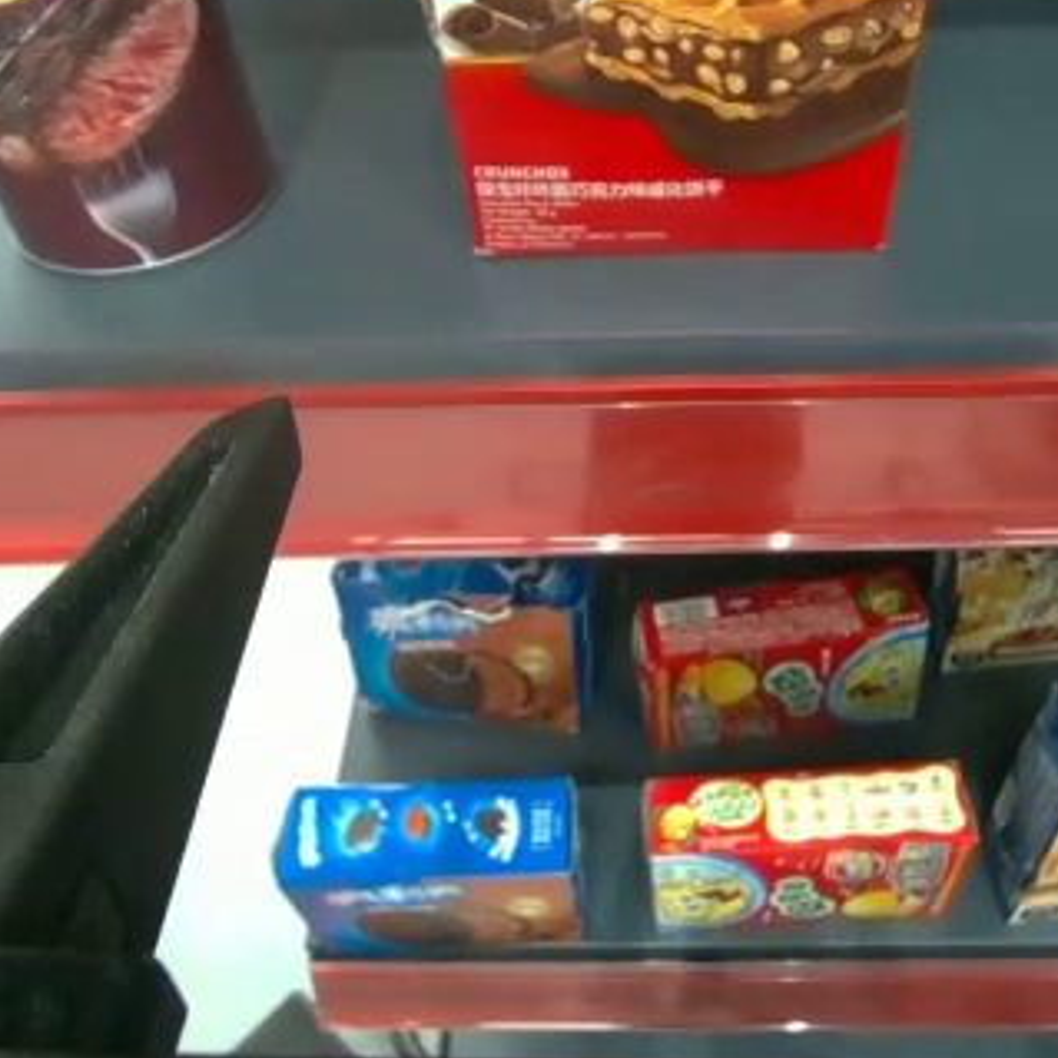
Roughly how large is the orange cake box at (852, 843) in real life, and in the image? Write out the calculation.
Physical size ≈ 14.9 cm
Edges: (650, 855), (975, 837)
Size in pixels = √((975 − 650)² + (855 − 837)²) = 325 px
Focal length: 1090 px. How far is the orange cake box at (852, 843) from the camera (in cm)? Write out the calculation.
Distance = focal length × physical size / size in pixels = 1090 × 14.9 / 325 = 50.0 cm
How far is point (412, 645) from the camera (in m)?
0.601
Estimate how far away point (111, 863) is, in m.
0.083
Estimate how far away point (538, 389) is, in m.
0.230
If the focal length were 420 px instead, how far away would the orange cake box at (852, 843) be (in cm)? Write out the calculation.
Distance = focal length × physical size / size in pixels = 420 × 14.9 / 325 = 19.3 cm
